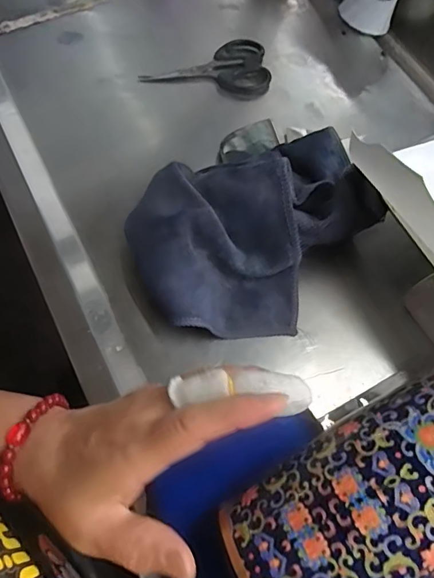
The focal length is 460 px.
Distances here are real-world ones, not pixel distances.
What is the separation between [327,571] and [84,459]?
0.414 ft

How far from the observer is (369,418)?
227 mm

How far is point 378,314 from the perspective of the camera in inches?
14.96

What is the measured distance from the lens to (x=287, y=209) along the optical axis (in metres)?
0.343

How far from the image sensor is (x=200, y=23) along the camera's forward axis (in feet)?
1.789

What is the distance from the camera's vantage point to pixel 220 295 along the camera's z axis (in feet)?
1.201

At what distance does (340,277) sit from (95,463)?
24.7 cm

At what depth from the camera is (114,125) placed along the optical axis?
72.4cm

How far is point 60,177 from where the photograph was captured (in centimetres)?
81.1

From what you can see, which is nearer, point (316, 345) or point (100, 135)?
point (316, 345)

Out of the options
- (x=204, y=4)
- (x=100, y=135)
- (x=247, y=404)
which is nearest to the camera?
(x=247, y=404)

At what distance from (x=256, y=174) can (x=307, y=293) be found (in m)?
0.104

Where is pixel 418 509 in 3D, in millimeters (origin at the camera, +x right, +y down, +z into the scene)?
(86, 93, 194)

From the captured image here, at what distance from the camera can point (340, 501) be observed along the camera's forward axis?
20.4 centimetres

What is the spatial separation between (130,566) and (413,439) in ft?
0.478

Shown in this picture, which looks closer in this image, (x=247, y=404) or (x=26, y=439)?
(x=247, y=404)

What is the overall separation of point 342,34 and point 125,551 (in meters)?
0.540

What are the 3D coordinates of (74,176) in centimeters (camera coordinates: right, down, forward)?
(-25.2, -19.8, 80.8)

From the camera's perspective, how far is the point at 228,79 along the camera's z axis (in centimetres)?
47.3

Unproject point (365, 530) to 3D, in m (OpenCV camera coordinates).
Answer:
(0.063, 0.104, 0.197)

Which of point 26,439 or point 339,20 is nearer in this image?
point 26,439

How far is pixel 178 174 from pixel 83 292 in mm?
635

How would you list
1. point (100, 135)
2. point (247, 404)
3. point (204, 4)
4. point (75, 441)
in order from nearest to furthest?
point (247, 404) < point (75, 441) < point (204, 4) < point (100, 135)
